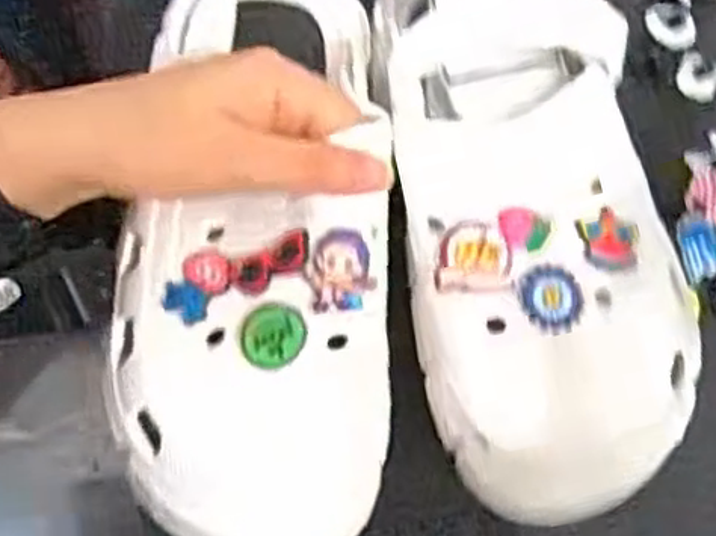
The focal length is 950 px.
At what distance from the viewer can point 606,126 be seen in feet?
1.256

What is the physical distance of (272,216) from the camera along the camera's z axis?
37.1cm

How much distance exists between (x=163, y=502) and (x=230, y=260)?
0.298 ft

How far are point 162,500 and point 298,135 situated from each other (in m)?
0.141

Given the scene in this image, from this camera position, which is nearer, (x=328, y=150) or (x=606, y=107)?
(x=328, y=150)

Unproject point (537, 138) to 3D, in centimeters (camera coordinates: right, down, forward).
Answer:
(7.2, -5.2, 38.0)

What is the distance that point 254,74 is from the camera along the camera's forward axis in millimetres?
346

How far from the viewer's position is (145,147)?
13.75 inches

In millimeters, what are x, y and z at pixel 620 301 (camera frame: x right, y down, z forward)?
(101, 13, 367)

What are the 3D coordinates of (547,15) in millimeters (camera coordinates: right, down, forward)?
(72, -95, 353)

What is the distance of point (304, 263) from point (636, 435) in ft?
0.451

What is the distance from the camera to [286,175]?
350 mm

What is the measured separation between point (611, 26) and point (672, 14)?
0.179 m

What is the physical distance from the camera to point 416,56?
366 millimetres

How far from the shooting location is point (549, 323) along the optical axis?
35.7 centimetres

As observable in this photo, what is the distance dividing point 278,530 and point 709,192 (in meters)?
0.270

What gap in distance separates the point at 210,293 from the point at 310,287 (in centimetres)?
4.0

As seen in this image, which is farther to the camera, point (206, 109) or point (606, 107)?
point (606, 107)

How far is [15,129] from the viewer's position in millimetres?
351

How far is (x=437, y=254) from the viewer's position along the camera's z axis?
0.362m
